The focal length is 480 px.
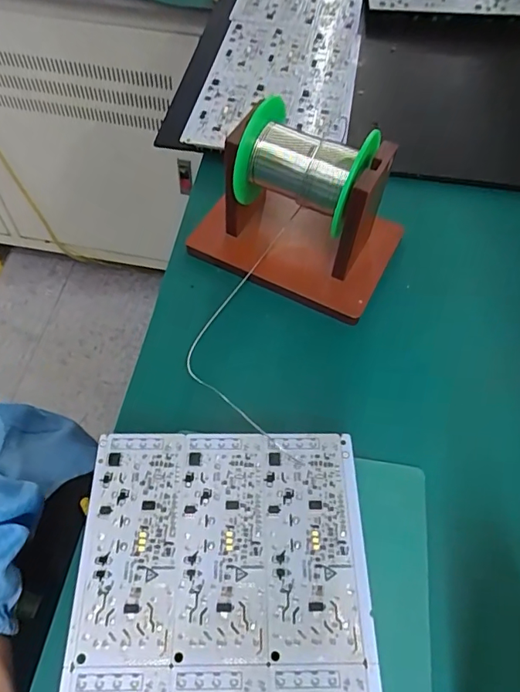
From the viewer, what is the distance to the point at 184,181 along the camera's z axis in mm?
933

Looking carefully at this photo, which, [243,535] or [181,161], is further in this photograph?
[181,161]

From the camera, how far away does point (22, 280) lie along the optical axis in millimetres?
1239

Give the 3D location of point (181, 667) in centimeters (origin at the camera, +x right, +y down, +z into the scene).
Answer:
(-3.4, 13.9, 21.0)

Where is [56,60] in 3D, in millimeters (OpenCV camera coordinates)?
(-337, -472, 785)

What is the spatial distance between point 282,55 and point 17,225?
88.5 centimetres

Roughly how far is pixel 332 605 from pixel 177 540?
79mm

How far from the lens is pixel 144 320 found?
46.94 inches

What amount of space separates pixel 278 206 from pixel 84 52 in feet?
2.021

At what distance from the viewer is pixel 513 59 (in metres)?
0.523

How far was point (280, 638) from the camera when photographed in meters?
0.217

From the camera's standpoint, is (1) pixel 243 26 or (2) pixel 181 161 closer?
(1) pixel 243 26

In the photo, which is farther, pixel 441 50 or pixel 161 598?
pixel 441 50

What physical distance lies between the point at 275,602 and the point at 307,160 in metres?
0.248

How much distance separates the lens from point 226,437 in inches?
10.31

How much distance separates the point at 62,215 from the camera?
3.402 feet

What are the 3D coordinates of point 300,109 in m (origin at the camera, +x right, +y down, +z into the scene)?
(0.035, -0.207, 0.421)

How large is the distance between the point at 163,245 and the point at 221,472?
0.928 meters

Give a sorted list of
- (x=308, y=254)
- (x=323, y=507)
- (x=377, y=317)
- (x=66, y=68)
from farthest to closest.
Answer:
(x=66, y=68) → (x=377, y=317) → (x=308, y=254) → (x=323, y=507)

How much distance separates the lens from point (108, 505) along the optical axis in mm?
243

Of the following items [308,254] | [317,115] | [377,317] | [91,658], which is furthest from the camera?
[377,317]

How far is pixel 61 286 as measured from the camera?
4.042ft

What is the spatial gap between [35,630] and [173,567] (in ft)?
0.670
